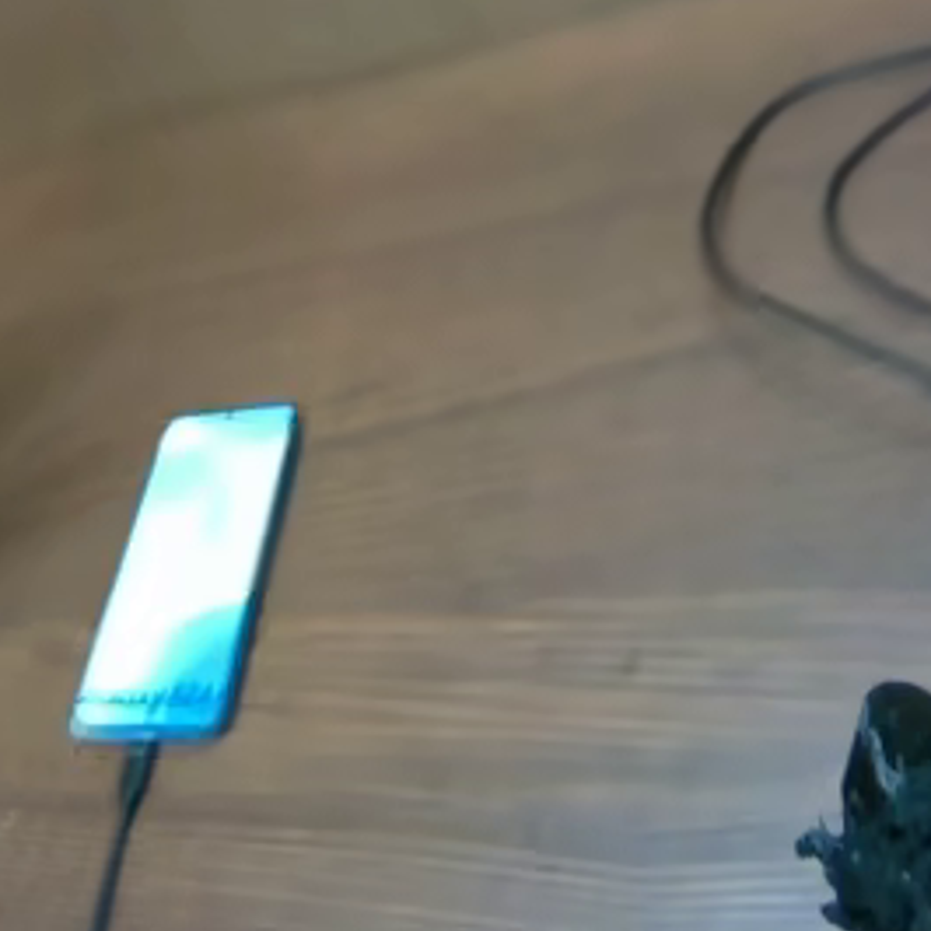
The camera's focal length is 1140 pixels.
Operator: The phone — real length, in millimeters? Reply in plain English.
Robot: Along its longest axis, the phone measures 160 mm.
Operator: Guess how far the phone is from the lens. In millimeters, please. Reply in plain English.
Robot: Relative to the camera, the phone sits at a depth of 467 mm.
